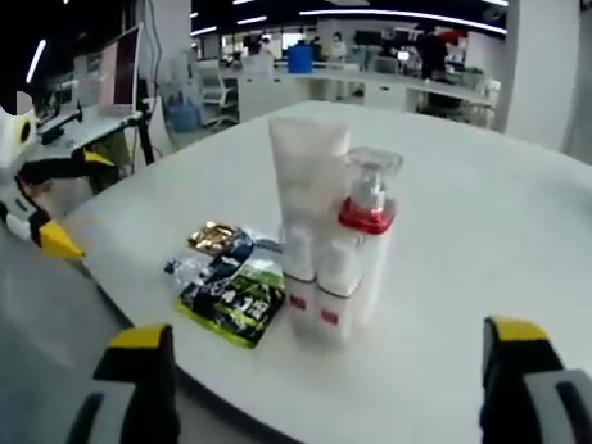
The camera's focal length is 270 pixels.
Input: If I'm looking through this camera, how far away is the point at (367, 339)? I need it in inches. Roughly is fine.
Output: About 9 inches
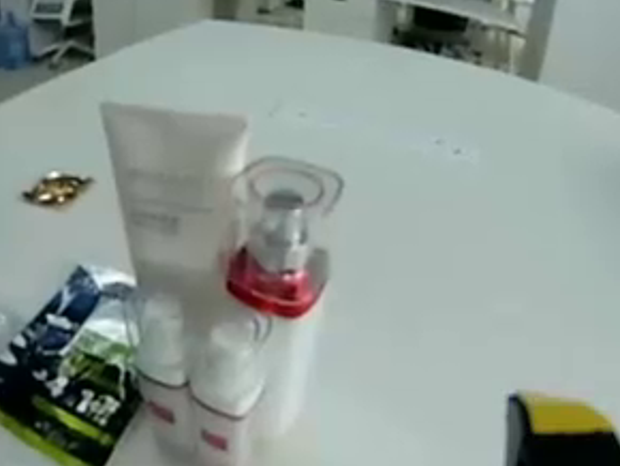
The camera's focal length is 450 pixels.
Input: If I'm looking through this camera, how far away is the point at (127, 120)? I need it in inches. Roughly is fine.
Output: About 6 inches
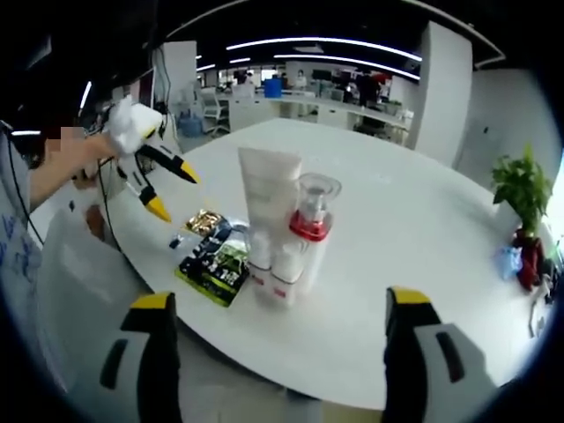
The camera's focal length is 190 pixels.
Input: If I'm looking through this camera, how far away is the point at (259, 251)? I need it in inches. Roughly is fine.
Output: About 7 inches
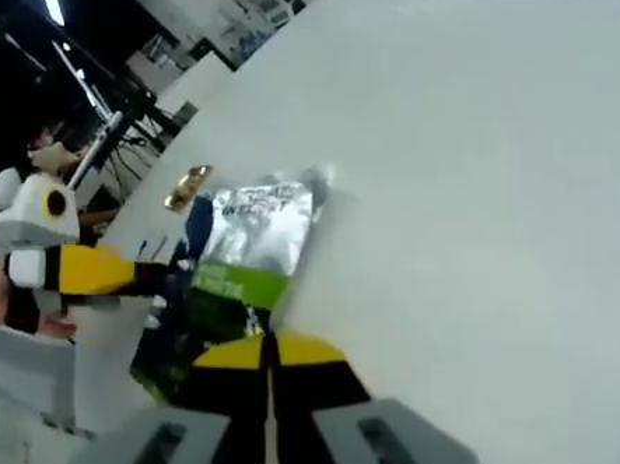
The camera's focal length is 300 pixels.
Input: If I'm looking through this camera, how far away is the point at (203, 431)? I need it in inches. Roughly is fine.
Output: About 2 inches
